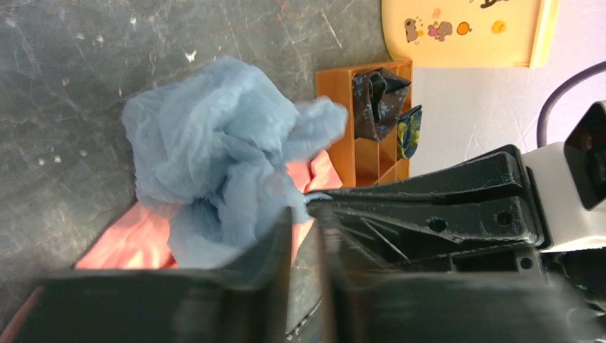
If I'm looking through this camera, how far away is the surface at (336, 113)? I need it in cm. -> 21.9 centimeters
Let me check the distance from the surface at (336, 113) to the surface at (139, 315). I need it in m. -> 0.201 meters
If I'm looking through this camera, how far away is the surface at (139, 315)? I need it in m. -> 0.030 meters
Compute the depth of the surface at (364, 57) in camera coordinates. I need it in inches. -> 19.8 inches
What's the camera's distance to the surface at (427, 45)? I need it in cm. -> 51.7 centimeters
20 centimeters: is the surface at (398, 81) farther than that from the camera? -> yes
